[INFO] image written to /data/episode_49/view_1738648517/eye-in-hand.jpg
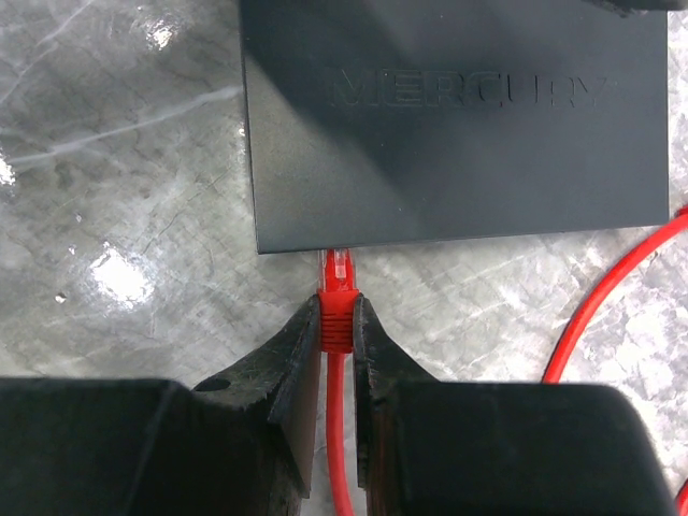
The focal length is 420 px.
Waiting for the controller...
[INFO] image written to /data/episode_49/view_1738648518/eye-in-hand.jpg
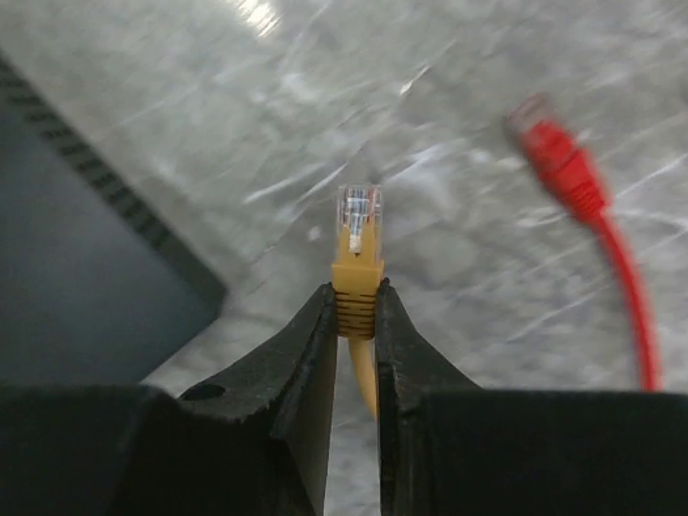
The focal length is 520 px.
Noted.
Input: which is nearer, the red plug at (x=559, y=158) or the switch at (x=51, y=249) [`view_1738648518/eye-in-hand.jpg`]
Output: The switch
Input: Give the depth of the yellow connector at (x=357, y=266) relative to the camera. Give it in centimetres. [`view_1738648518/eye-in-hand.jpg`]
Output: 13.7 centimeters
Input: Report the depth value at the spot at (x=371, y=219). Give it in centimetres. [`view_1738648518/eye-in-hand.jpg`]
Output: 13.3 centimeters
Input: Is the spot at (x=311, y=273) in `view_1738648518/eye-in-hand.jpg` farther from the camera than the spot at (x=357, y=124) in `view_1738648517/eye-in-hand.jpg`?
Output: Yes
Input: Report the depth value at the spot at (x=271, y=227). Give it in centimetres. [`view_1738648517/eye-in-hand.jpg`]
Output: 12.8 centimeters
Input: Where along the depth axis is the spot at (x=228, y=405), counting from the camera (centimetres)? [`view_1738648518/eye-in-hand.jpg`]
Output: 6.8 centimeters
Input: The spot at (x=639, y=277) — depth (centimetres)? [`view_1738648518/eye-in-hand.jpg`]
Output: 17.8 centimeters
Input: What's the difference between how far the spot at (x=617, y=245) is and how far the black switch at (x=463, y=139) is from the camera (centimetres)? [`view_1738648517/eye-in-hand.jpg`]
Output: 5.0 centimeters
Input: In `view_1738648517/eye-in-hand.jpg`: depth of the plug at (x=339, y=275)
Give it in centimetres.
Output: 14.3 centimeters
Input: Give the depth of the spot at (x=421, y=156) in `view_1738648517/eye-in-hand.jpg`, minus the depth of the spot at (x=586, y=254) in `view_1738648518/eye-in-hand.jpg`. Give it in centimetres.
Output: -3.6 centimeters
